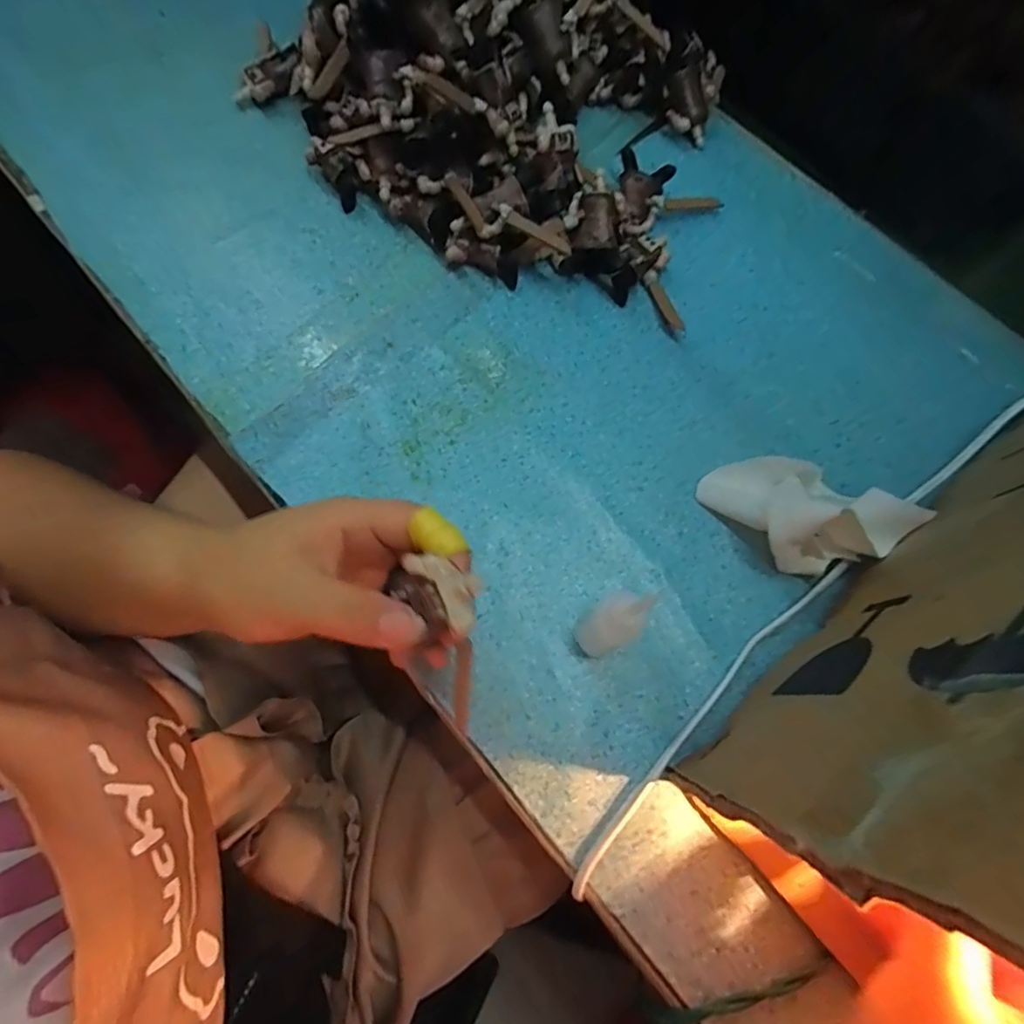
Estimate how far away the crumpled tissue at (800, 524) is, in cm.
29.5
